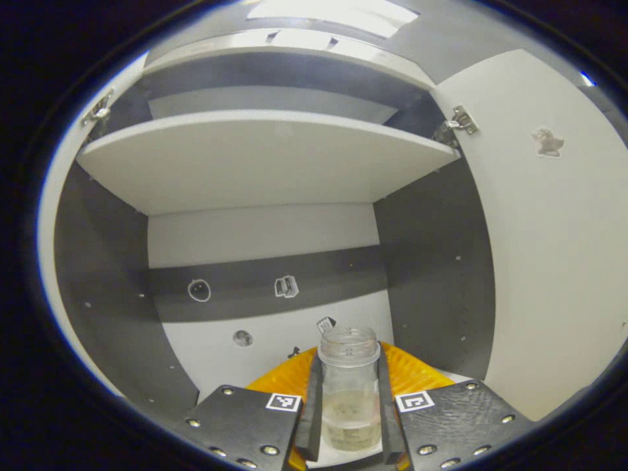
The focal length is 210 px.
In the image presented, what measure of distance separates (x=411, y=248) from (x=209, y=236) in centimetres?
39.8

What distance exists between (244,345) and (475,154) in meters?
0.547

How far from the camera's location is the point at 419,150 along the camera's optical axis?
25.0 cm

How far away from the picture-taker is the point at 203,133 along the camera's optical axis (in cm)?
16.9

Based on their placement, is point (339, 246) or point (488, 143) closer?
point (488, 143)

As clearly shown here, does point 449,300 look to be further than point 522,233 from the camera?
Yes

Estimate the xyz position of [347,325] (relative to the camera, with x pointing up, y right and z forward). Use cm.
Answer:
(-22.6, 6.8, 42.0)

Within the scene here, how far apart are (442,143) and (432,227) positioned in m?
0.173

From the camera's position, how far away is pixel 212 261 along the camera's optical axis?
0.355 m

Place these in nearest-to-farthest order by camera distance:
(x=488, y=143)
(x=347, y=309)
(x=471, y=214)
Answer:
(x=488, y=143) < (x=471, y=214) < (x=347, y=309)

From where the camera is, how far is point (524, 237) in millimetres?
159

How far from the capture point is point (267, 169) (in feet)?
0.899

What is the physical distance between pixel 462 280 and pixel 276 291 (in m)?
0.335

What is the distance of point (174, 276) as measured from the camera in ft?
1.059

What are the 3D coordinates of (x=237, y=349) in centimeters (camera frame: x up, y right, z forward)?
(-24.6, -16.0, 33.1)

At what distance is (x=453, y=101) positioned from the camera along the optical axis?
22.2 centimetres

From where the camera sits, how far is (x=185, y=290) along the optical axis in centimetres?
32.5

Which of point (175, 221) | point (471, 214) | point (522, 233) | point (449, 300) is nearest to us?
point (522, 233)

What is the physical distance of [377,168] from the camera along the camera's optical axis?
12.08 inches

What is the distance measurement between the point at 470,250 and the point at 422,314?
0.628ft

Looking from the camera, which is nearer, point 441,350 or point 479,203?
point 479,203

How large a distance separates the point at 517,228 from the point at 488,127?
0.563ft

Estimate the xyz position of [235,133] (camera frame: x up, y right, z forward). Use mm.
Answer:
(120, -87, 185)
